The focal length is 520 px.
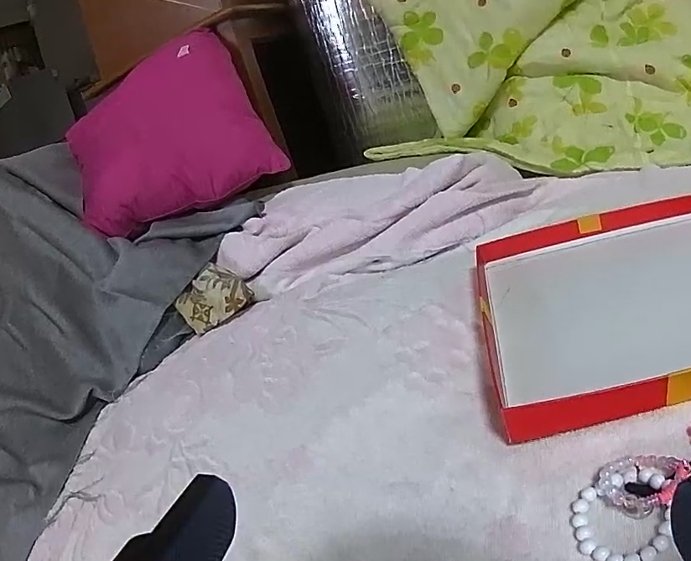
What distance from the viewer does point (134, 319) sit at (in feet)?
2.290

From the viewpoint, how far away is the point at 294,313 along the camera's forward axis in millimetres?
636

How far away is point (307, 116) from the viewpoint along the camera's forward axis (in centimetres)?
115.5

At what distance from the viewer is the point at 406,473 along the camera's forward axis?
33.4 centimetres

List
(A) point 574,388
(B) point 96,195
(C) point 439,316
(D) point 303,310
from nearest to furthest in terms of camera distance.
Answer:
(A) point 574,388 < (C) point 439,316 < (D) point 303,310 < (B) point 96,195

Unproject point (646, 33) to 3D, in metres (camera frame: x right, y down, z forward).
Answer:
(0.536, -0.489, 0.773)

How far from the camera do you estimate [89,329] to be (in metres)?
0.701

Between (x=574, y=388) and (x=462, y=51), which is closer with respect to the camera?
(x=574, y=388)

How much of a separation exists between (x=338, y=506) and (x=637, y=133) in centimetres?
76.3

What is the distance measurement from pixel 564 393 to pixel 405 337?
17.9cm

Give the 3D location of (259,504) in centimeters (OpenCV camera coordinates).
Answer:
(-7.1, 16.6, 36.1)

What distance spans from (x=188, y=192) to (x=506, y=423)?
2.328 ft

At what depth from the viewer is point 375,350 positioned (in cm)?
48.5

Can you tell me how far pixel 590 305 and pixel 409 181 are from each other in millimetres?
370

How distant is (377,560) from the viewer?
280 mm

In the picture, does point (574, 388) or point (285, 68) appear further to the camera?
point (285, 68)

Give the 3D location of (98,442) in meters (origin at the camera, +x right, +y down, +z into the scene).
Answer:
(-0.308, 0.183, 0.553)

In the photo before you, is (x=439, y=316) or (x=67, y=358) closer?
(x=439, y=316)

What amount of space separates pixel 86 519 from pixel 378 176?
2.004 ft

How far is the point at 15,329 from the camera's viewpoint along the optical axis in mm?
634

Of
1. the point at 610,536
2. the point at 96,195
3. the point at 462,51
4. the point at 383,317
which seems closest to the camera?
the point at 610,536

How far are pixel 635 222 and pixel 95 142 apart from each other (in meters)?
0.940

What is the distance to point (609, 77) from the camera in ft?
2.620
